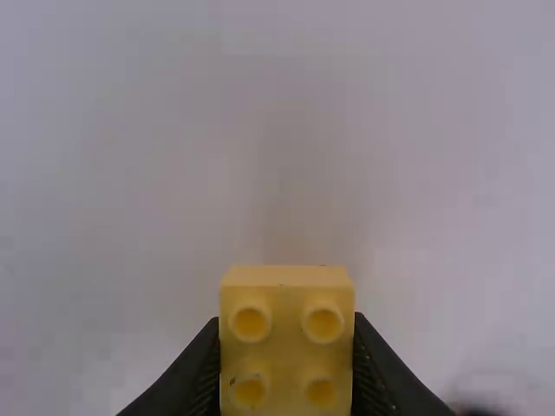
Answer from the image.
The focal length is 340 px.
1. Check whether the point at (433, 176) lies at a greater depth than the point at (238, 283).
yes
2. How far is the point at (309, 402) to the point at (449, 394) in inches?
3.3 inches
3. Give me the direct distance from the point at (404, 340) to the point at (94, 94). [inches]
5.4 inches
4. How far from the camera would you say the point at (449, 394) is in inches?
5.1 inches
